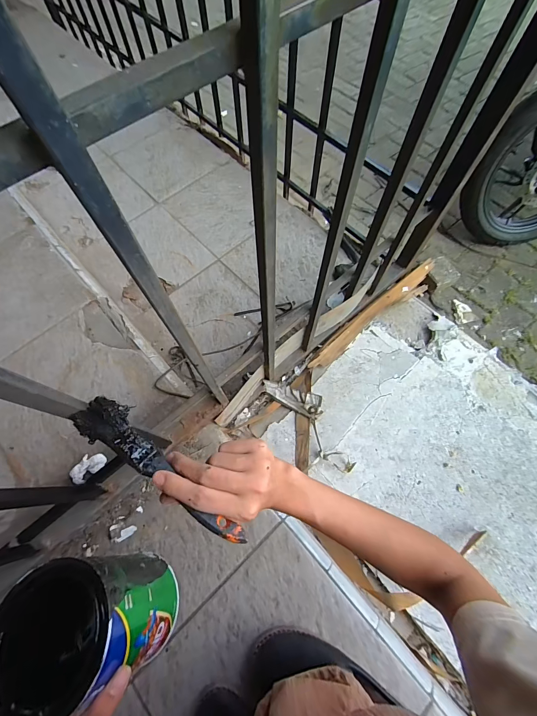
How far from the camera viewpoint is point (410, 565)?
1.010 feet

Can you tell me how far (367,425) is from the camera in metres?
0.651

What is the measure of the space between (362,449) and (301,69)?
1.239 metres

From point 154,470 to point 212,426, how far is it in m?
0.322

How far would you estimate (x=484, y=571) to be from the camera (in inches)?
22.02

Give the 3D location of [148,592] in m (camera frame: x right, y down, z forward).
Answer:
(-0.110, 0.217, 0.283)

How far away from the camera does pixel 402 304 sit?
2.597 feet

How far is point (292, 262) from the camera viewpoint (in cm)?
85.7

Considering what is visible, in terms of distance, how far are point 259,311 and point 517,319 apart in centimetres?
83.3

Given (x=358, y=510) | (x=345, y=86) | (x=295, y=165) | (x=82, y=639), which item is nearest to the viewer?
(x=82, y=639)

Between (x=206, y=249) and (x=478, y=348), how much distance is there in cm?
74.9

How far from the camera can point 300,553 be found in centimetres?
48.7

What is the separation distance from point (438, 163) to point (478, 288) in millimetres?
707

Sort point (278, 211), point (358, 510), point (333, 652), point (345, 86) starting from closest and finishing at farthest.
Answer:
1. point (358, 510)
2. point (333, 652)
3. point (278, 211)
4. point (345, 86)

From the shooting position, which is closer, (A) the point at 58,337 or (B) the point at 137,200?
(A) the point at 58,337

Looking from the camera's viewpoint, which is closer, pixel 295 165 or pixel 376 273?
pixel 376 273

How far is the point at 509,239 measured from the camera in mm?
1036

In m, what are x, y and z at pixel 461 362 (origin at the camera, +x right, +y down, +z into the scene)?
(0.446, 0.010, 0.709)

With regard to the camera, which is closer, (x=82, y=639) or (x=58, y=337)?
(x=82, y=639)

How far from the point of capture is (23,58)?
10.5cm

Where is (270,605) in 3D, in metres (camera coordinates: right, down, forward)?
(0.003, 0.373, 0.462)

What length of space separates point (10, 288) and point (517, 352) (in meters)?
1.348

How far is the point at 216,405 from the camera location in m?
0.543
